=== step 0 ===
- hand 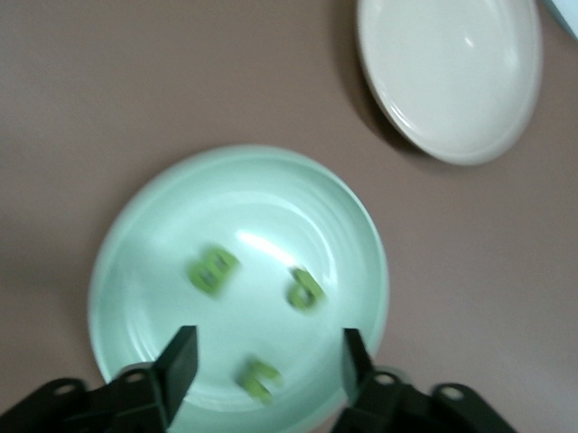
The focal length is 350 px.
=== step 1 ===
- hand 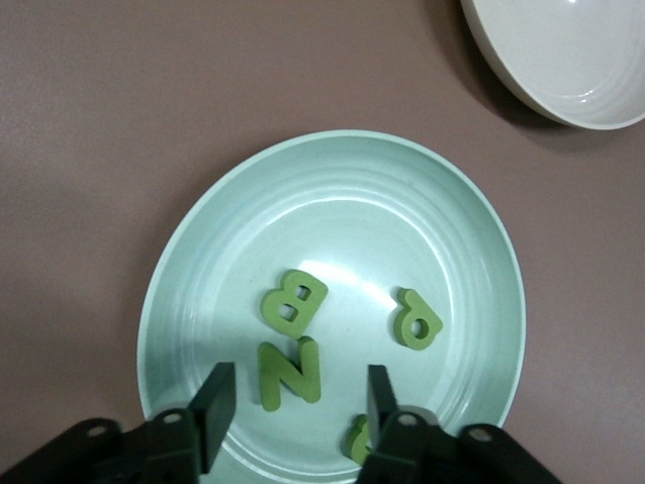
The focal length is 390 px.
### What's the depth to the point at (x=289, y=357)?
approx. 19.1 cm

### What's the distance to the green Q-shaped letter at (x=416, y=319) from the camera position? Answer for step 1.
approx. 21.3 cm

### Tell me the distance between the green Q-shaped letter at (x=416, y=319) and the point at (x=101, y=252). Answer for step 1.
approx. 15.8 cm

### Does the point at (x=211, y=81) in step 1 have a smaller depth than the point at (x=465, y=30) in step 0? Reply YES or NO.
YES

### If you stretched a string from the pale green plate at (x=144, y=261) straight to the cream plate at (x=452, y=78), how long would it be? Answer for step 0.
approx. 29.9 cm

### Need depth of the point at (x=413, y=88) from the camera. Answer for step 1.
approx. 22.4 cm

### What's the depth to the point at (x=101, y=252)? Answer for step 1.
approx. 17.1 cm

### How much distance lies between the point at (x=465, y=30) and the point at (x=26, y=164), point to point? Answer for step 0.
approx. 36.3 cm

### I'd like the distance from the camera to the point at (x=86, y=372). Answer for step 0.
approx. 21.4 cm

